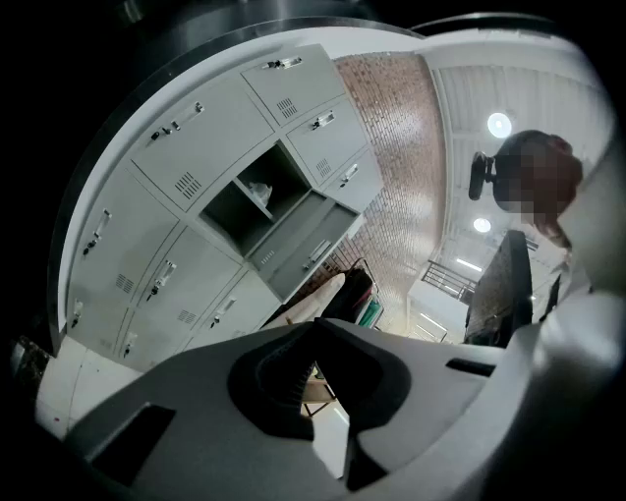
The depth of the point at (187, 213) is 15.8 in.
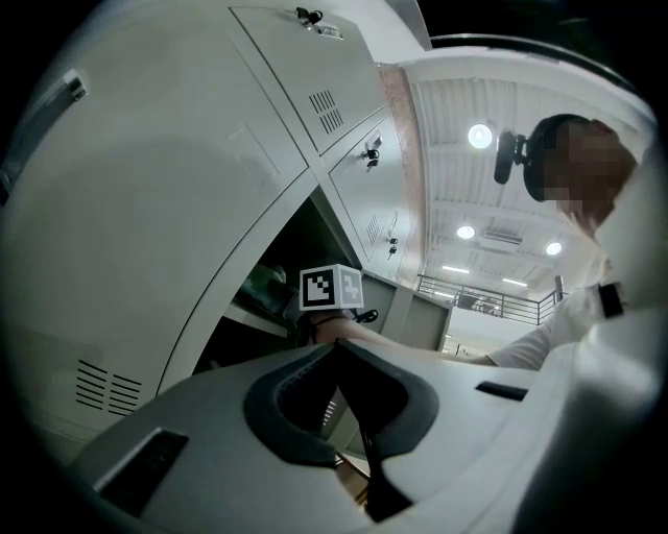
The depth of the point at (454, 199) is 132.5 in.
